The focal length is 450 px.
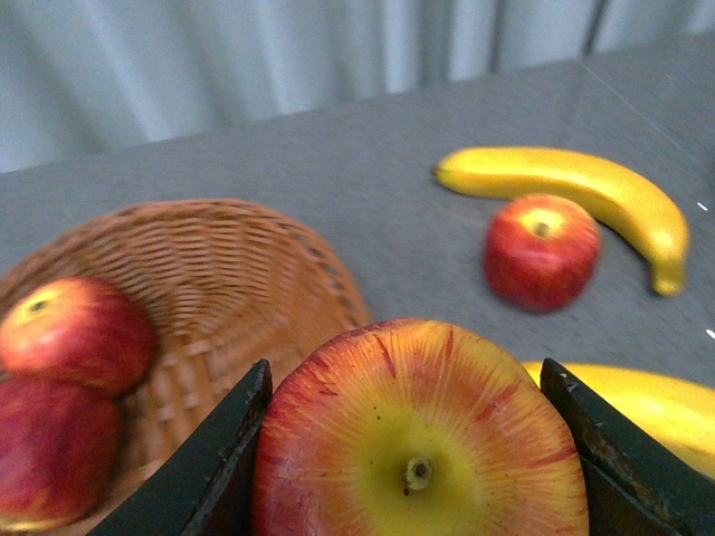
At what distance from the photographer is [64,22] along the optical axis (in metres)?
0.392

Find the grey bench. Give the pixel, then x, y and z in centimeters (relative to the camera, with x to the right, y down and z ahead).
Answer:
(369, 156), at (1.2, -11.1, 42.1)

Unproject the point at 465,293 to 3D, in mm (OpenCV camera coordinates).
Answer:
(76, 13, 313)

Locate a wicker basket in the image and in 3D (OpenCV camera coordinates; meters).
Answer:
[225,257], at (-0.088, -0.011, 0.296)

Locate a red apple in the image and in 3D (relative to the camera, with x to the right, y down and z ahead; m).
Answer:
[419, 437], at (0.011, 0.028, 0.076)

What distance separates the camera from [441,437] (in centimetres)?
7.6

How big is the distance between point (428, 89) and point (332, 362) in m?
0.472

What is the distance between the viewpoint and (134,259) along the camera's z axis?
0.966 feet

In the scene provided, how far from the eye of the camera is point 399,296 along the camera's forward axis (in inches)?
12.39

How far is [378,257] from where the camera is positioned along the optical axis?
33.9 cm

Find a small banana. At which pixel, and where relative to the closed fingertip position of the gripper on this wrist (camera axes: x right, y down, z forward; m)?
(581, 190), offset (0.159, -0.084, 0.230)

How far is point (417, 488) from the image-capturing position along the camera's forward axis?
2.89 inches

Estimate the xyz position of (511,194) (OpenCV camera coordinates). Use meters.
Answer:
(0.124, -0.064, 0.358)

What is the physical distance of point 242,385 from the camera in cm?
8.6

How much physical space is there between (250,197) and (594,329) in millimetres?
290

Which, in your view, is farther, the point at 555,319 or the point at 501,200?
the point at 501,200

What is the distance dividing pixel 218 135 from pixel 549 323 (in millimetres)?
367

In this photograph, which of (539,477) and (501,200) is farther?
(501,200)

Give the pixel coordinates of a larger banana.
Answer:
(648,414)

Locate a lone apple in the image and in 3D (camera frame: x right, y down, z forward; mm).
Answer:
(542, 249), at (107, -14, 256)

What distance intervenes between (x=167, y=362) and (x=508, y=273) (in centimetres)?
21.7

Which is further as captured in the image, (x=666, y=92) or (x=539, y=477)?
(x=666, y=92)

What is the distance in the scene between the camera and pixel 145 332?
0.261 metres
